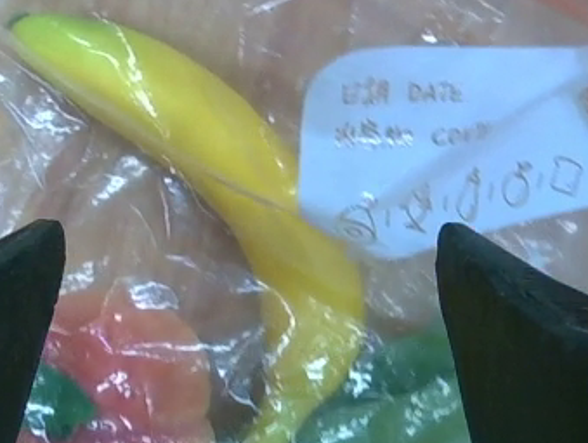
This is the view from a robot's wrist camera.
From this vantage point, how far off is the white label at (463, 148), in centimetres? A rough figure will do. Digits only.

17

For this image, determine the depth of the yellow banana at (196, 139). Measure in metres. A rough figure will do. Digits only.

0.20

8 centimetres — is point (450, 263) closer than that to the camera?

nope

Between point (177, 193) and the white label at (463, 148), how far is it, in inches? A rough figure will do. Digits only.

4

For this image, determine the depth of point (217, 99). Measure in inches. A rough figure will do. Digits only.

8

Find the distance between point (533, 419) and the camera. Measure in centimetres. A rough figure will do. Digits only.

10

